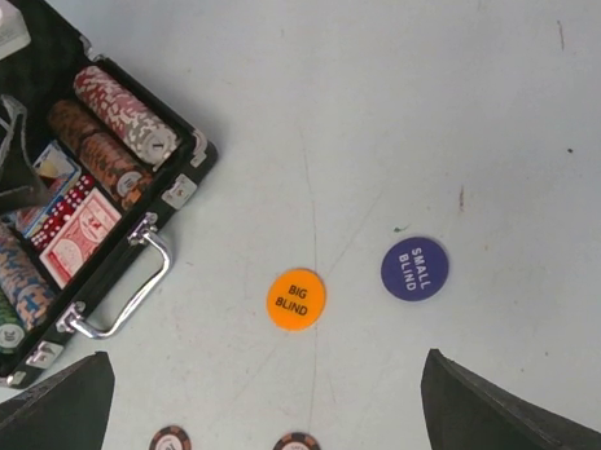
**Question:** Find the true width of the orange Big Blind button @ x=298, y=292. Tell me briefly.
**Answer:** Approximately 0.048 metres.

